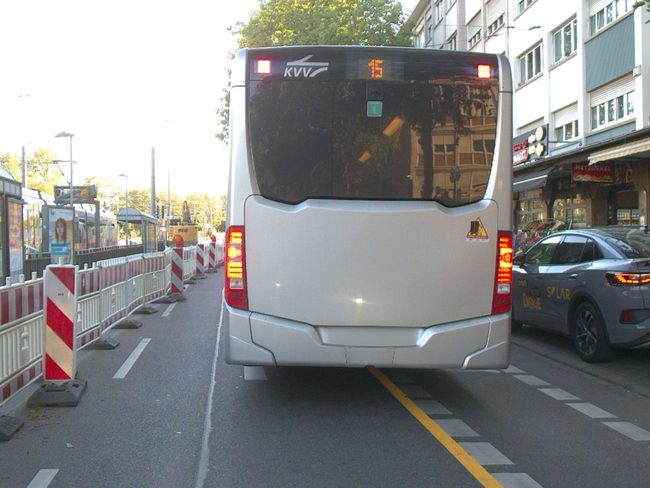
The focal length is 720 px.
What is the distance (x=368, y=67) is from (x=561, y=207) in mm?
21156

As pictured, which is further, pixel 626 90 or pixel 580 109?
pixel 580 109

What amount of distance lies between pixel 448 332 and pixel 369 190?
1319 millimetres

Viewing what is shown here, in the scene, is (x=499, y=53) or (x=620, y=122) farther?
(x=620, y=122)

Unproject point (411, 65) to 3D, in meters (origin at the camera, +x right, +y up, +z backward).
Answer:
(0.74, 1.45, -6.14)

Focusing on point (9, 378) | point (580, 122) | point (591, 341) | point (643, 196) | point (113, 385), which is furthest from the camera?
point (580, 122)

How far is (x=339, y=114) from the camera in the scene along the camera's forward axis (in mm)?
6082

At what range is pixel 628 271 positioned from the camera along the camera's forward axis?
8418mm

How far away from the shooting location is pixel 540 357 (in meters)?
9.39

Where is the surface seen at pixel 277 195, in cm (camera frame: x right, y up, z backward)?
(-41, 39, -609)

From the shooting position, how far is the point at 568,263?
980cm

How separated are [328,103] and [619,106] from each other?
1767cm

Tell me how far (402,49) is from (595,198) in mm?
18524

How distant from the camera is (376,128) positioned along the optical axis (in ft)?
20.0

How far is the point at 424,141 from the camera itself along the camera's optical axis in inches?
242

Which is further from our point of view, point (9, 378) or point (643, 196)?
point (643, 196)

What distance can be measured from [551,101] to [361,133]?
73.2ft

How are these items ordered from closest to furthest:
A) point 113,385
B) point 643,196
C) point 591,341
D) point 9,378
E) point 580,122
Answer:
point 9,378, point 113,385, point 591,341, point 643,196, point 580,122

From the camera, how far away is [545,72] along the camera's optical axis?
2676 centimetres

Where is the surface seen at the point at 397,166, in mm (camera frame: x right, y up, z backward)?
(614, 625, -6107)

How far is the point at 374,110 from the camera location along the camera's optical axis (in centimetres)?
610

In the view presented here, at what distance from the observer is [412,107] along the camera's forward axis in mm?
6073

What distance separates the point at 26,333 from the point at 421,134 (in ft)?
12.8
